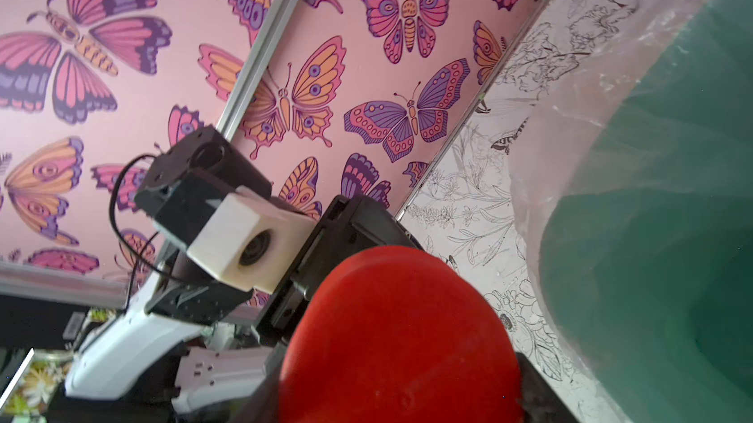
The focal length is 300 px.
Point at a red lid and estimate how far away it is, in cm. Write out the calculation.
Pixel: (401, 374)
Edge pixels: (284, 360), (516, 360)
Size in pixels = 516 - 284 = 232 px
Actual size ≈ 6.0 cm
Depth = focal length * actual size / size in pixels = 300 * 6.0 / 232 = 7.8 cm
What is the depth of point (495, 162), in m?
0.549
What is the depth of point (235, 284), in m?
0.130
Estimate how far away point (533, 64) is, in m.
0.558
